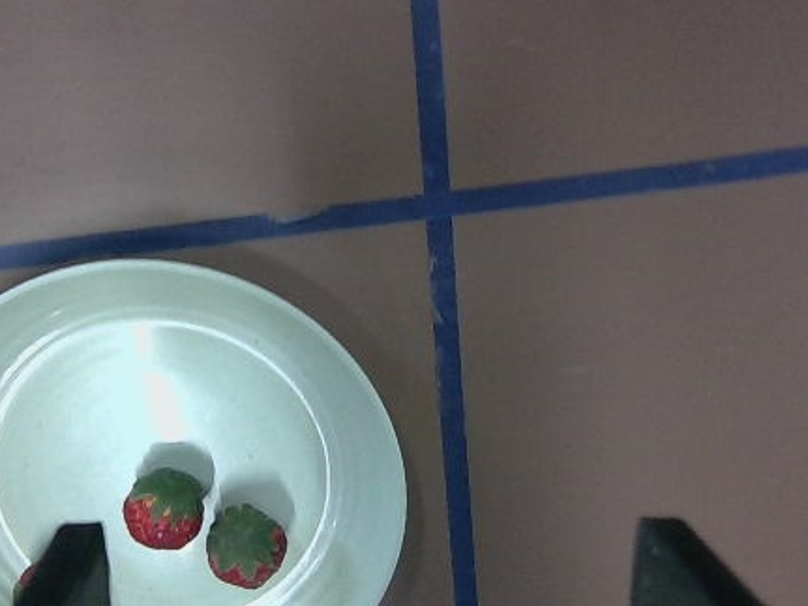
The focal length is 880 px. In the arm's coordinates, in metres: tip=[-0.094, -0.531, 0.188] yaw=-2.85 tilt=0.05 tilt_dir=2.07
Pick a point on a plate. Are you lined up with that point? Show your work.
Plate: pixel (105, 372)
Where the gripper would land: (340, 306)
Gap right in the image ≈ -0.094 m
Gap up in the image ≈ -0.024 m
Image right, in the arm's axes = (cos(yaw), sin(yaw)) = (cos(-2.85), sin(-2.85)) = (-0.958, -0.287)
Image up, in the arm's axes = (-sin(yaw), cos(yaw)) = (0.287, -0.958)
Move = gap right * image right + gap up * image up = -0.094 * (-0.958, -0.287) + (-0.024) * (0.287, -0.958) = (0.083, 0.050) m
New position = tip + move = (-0.094, -0.531) + (0.083, 0.050) = (-0.011, -0.481) m
Length of the move = sqrt(0.083^2 + 0.050^2) = 0.097 m
Lined up (within 0.02 m)? 0.097 >= 0.02, so no
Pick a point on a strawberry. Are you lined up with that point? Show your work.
Strawberry: pixel (246, 541)
Where the gripper would land: (340, 306)
Gap right in the image ≈ -0.040 m
Gap up in the image ≈ -0.090 m
Image right, in the arm's axes = (cos(yaw), sin(yaw)) = (cos(-2.85), sin(-2.85)) = (-0.958, -0.287)
Image up, in the arm's axes = (-sin(yaw), cos(yaw)) = (0.287, -0.958)
Move = gap right * image right + gap up * image up = -0.040 * (-0.958, -0.287) + (-0.090) * (0.287, -0.958) = (0.012, 0.098) m
New position = tip + move = (-0.094, -0.531) + (0.012, 0.098) = (-0.082, -0.433) m
Length of the move = sqrt(0.012^2 + 0.098^2) = 0.099 m
Lined up (within 0.02 m)? 0.099 >= 0.02, so no
